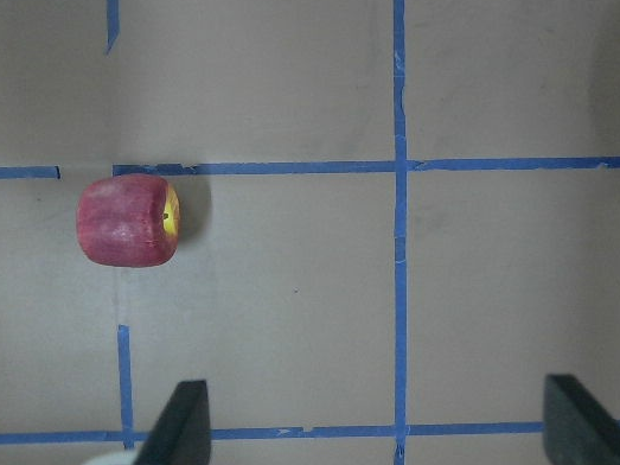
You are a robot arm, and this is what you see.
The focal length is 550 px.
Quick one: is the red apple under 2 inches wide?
No.
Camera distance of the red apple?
Maybe 16.2 inches.
